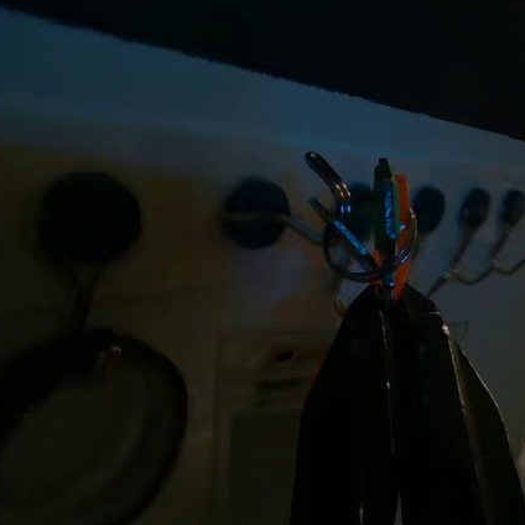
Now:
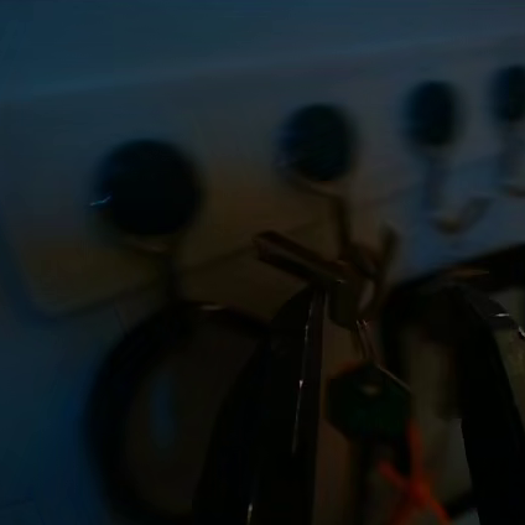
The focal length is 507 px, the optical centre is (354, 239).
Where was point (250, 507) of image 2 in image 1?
on the gripper
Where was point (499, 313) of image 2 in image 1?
on the gripper
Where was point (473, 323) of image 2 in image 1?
on the gripper
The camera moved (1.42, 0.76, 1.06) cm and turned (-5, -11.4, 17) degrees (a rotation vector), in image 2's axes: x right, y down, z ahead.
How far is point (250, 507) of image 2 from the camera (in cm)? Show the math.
Match in image 1: it moves with the camera, so can't triangulate
Estimated depth ≈ 6.4 cm
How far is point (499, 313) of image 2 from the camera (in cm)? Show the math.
Match in image 1: it moves with the camera, so can't triangulate
Estimated depth ≈ 9.2 cm
